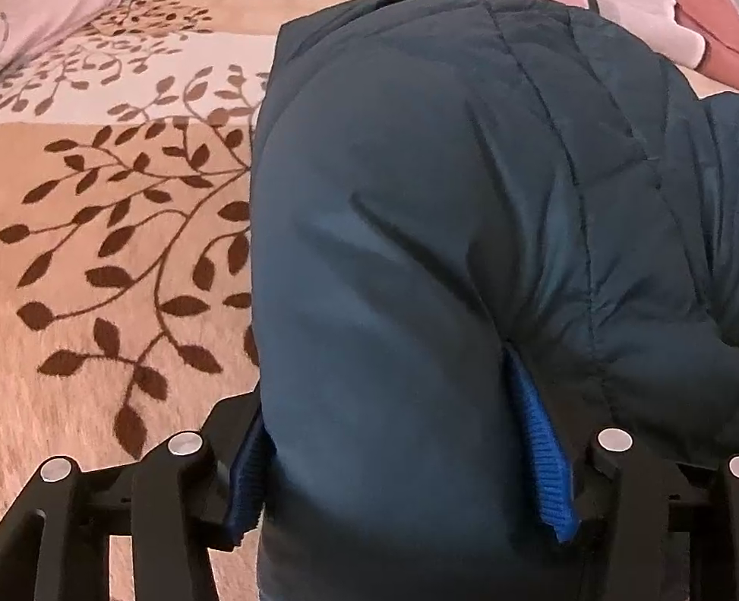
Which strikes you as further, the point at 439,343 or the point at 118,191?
the point at 118,191

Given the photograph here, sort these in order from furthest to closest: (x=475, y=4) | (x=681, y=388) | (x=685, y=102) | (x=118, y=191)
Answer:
(x=118, y=191), (x=475, y=4), (x=685, y=102), (x=681, y=388)

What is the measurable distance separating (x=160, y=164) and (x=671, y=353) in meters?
0.319

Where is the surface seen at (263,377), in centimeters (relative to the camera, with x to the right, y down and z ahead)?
(-2.4, 1.8, 10.2)

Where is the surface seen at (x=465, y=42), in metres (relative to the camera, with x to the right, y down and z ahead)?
(0.037, -0.100, 0.159)

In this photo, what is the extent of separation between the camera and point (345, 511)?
0.280ft

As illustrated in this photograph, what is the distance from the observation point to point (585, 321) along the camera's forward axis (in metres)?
0.124

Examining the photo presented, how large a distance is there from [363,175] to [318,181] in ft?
0.041

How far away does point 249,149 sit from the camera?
318 millimetres

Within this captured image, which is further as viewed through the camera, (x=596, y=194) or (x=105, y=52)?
(x=105, y=52)

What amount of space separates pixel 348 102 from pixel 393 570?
131 mm

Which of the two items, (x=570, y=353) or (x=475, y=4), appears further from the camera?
(x=475, y=4)

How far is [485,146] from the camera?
0.415 ft

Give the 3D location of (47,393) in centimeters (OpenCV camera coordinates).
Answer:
(-15.0, 4.8, 17.6)

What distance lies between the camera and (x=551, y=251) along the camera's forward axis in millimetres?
123

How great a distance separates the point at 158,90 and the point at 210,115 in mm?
84

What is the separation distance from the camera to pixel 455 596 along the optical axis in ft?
0.263

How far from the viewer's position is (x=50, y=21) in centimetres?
43.7

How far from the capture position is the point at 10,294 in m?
0.206

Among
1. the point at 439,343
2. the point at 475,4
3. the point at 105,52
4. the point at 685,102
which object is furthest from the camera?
the point at 105,52

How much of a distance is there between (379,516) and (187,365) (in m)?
0.144

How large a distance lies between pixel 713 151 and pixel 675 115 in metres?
0.030

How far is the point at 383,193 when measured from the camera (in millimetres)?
113
